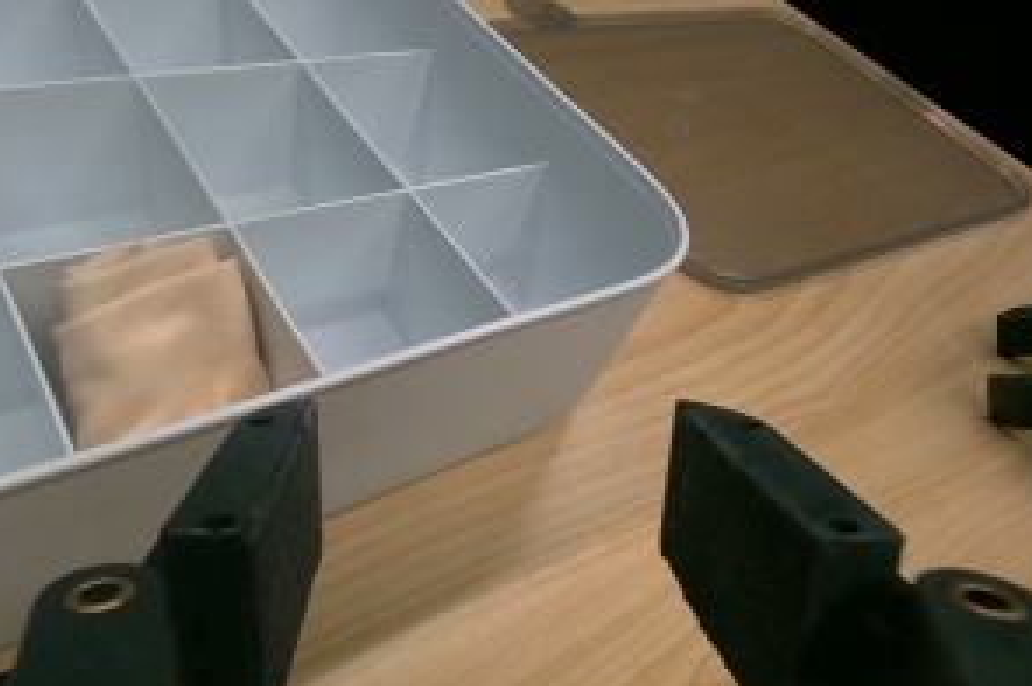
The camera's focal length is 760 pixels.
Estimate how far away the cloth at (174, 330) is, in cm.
19.3
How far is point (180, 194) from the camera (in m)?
0.24
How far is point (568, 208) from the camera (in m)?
0.27
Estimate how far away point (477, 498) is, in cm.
24.7
